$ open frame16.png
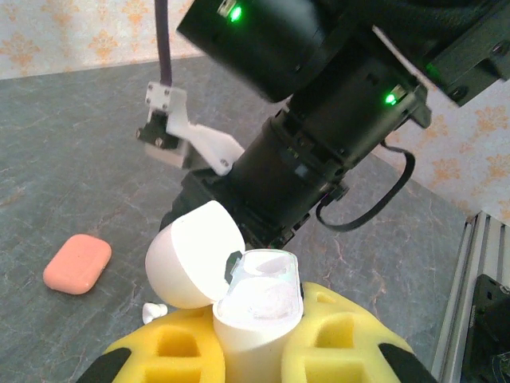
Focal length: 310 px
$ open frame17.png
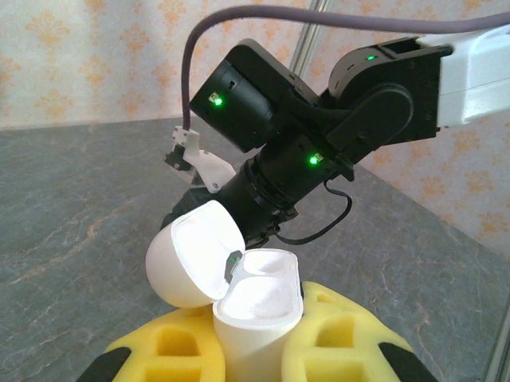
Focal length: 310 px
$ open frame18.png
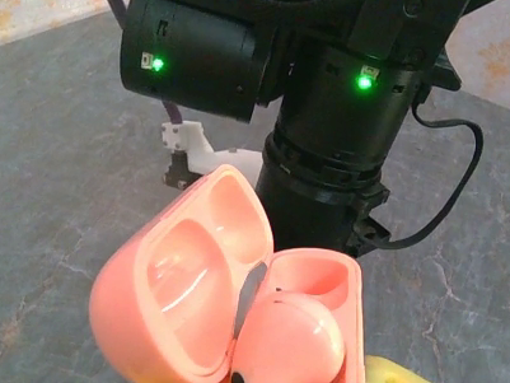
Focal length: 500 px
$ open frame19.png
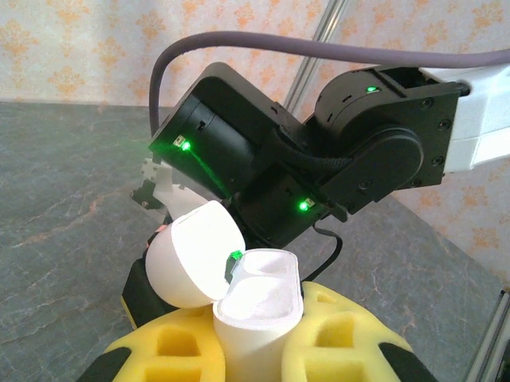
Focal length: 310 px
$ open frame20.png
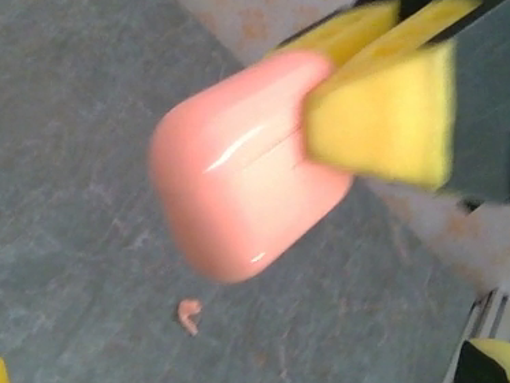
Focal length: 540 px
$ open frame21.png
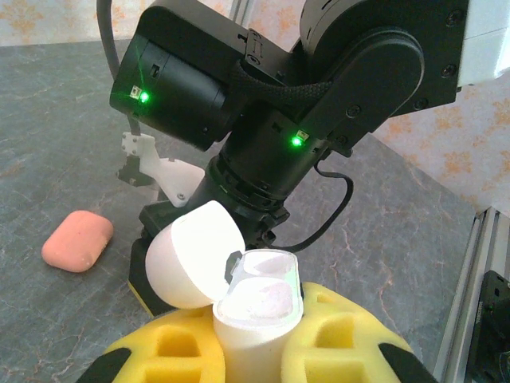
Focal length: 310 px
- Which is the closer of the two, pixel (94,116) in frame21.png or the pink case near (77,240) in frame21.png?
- The pink case near (77,240) in frame21.png.
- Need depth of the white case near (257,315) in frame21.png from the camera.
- 7 cm.
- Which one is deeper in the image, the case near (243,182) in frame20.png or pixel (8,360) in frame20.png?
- Pixel (8,360) in frame20.png.
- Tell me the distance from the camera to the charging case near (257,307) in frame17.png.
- 7 cm.
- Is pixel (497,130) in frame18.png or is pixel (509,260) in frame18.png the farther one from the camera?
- Pixel (497,130) in frame18.png.
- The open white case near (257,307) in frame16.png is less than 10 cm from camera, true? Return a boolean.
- True
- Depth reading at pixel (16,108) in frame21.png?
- 39 cm.
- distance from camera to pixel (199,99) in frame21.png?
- 16 cm.
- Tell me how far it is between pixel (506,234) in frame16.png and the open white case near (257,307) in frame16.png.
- 73 cm.
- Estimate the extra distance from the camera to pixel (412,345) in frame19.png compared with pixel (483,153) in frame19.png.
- 24 cm.
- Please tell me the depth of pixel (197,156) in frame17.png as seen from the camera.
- 31 cm.
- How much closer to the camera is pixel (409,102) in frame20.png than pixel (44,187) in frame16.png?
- 24 cm.
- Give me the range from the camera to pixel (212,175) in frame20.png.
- 11 cm.
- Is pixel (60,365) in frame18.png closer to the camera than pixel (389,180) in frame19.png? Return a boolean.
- False
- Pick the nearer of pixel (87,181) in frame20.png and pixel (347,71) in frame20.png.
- Pixel (347,71) in frame20.png.
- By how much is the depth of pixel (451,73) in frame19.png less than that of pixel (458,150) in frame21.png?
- 45 cm.
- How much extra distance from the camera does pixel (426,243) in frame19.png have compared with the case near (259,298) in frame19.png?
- 57 cm.
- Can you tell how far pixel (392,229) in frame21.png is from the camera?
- 47 cm.
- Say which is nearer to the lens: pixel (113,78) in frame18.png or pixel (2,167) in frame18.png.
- Pixel (2,167) in frame18.png.
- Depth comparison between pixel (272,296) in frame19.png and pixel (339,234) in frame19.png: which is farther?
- Pixel (339,234) in frame19.png.
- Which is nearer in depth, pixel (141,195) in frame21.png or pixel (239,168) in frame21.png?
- Pixel (239,168) in frame21.png.
